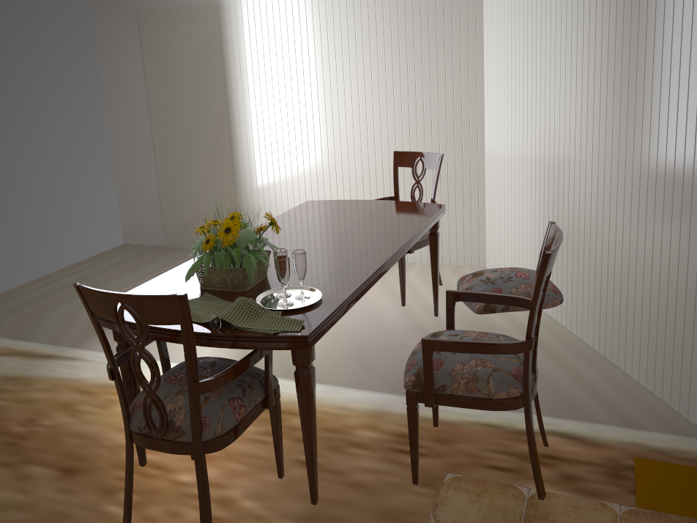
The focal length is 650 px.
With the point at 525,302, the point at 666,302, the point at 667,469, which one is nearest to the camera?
the point at 525,302

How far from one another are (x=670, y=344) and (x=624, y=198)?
0.64 metres

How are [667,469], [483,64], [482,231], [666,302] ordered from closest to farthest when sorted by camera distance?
[667,469] < [666,302] < [483,64] < [482,231]

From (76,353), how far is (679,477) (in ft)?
9.55

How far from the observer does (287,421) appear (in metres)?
2.78

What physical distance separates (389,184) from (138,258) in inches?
85.3

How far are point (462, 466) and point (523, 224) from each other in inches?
72.8

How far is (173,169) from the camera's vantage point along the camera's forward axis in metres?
5.30

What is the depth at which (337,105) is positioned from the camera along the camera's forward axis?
4601 millimetres

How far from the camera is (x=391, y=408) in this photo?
2.84m

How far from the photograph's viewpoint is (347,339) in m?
3.54

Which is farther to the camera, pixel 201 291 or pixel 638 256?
pixel 638 256

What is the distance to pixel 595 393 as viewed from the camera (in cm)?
286

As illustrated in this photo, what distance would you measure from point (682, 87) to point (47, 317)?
3.72 meters

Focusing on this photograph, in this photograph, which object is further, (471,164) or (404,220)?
(471,164)

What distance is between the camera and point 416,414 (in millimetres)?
1935

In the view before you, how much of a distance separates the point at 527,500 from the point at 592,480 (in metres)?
0.27

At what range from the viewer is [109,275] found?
4.87 meters

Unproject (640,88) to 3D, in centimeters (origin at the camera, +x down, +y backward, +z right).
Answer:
(-71, -262, 120)

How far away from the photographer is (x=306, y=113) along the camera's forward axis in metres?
4.71

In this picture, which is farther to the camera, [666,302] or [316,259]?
[666,302]

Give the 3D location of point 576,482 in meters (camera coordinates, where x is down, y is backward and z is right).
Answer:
(0.76, -2.31, 0.79)

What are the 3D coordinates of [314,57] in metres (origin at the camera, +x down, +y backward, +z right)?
(-1.47, -4.56, -0.25)
